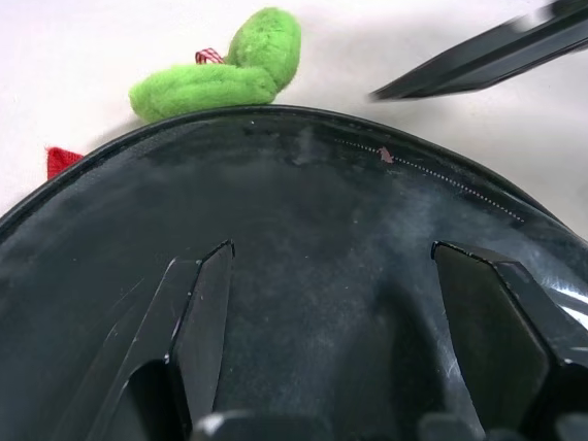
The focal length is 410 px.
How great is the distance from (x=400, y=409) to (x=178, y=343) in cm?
6.1

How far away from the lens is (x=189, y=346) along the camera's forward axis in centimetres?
6.6

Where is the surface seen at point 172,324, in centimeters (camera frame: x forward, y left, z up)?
(6.4, 1.9, -1.6)

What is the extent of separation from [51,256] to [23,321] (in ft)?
0.070

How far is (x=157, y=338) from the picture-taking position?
62mm

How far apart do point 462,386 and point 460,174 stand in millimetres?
79

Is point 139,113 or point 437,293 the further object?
point 139,113

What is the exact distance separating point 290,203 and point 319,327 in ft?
0.153

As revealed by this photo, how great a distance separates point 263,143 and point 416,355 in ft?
0.310

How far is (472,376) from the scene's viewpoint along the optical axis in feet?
0.267

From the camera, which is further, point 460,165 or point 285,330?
point 460,165

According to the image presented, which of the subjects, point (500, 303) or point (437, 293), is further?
point (437, 293)

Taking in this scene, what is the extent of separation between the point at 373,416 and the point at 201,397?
4.5 cm

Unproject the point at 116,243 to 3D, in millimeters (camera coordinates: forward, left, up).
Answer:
(128, 56, -7)

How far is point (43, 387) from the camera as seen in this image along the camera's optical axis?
0.332 feet

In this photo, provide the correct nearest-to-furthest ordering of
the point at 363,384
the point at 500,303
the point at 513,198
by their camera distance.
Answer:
the point at 500,303 → the point at 363,384 → the point at 513,198

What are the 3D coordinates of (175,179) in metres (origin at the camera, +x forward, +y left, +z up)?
(0.146, 0.042, 0.014)

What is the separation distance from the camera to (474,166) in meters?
0.153

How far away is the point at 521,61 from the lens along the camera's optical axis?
5.56 inches

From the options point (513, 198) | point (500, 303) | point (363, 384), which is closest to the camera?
point (500, 303)

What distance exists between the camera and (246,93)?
182 millimetres

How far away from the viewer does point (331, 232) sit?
5.24 inches

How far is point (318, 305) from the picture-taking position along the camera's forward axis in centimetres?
11.4
